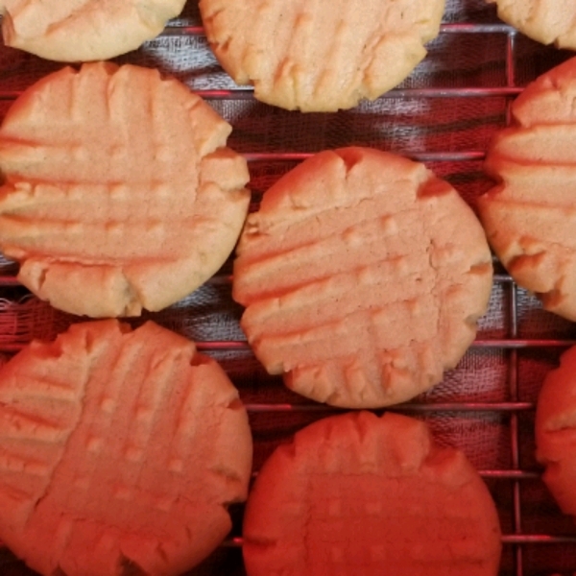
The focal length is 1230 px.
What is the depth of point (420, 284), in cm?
31.6
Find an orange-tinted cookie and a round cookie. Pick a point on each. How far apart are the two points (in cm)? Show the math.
Orange-tinted cookie: pixel (370, 504), depth ≈ 30.6 cm
Round cookie: pixel (362, 278), depth ≈ 31.6 cm
Offset across the image ≈ 5.6 cm
Depth offset = 31.6 - 30.6 = 1.0 cm
Straight-line distance = √(offset across the image² + depth offset²) = √(5.6² + 1.0²) = 5.7 cm
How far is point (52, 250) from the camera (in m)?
0.323
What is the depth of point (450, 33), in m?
0.348
